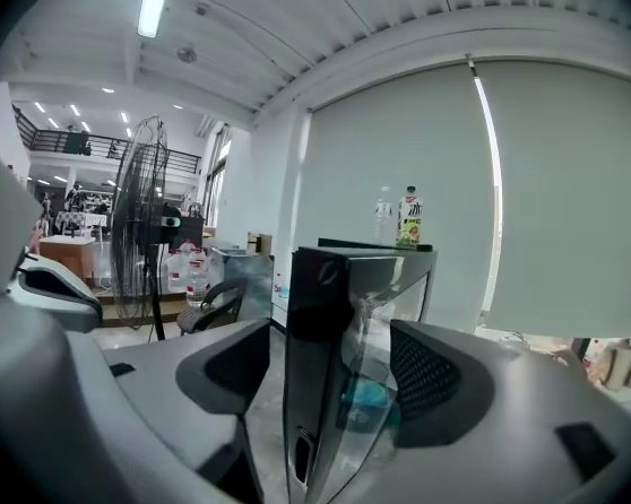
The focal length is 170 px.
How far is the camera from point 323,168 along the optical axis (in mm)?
1603

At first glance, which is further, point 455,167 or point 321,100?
point 321,100

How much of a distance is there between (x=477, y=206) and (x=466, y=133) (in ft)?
1.660

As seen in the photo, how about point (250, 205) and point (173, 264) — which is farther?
point (250, 205)

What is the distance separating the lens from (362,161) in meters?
1.301

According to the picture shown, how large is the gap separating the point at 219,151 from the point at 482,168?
6.761 meters

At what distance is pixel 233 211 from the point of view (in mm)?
2732

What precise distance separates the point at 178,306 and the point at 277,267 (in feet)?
4.230

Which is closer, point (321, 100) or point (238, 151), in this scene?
point (321, 100)

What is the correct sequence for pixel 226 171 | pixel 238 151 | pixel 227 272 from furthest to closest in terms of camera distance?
pixel 226 171 → pixel 238 151 → pixel 227 272

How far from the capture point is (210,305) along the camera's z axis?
4.419ft

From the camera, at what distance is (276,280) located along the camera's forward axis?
5.949ft

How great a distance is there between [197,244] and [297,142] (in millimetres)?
2189

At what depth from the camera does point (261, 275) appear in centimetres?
170.3

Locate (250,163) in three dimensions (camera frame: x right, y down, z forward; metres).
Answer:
(-1.011, -1.337, 2.358)

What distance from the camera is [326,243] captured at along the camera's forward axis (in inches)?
24.01

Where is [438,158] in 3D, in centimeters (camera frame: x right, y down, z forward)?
(82.0, -62.1, 89.4)

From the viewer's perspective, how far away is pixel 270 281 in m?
1.789

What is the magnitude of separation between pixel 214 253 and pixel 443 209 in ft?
6.597

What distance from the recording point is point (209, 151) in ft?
18.186

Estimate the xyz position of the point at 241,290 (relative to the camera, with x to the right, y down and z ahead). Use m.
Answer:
(-0.488, 0.260, 1.088)

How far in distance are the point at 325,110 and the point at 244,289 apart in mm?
2009

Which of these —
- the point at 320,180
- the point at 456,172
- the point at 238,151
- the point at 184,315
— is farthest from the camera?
the point at 238,151
